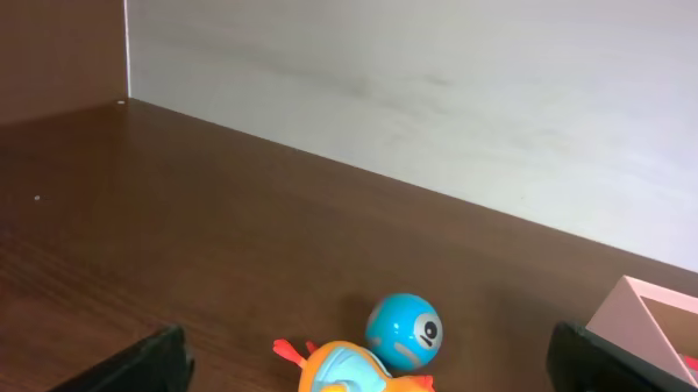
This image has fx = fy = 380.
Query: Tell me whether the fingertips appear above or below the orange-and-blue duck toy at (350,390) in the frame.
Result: In the frame, the fingertips are above the orange-and-blue duck toy at (350,390).
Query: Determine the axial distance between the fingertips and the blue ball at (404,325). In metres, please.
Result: Around 0.140 m to go.
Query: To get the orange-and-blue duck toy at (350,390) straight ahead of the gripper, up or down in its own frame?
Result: It's down.
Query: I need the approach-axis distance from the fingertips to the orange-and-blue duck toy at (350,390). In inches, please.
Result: 3.2 in in the pointing direction.
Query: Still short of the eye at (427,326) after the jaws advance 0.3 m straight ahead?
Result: no
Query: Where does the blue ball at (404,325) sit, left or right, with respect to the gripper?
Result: My answer: right.
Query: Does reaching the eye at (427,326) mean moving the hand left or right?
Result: right
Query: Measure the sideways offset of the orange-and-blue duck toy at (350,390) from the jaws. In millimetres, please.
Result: I'd say 13 mm left.
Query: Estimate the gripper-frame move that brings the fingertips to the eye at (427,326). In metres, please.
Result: It's 0.040 m right, 0.127 m down and 0.142 m forward.
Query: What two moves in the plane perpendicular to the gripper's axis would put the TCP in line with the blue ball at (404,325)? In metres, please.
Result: Shift 0.023 m right and 0.124 m down.
